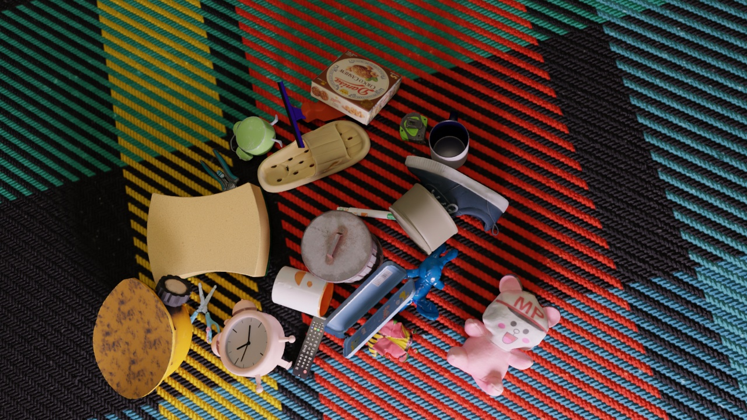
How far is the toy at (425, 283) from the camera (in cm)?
107.3
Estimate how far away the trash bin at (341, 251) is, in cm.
103.5
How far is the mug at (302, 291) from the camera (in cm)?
109.9
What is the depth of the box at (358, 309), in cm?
104.4
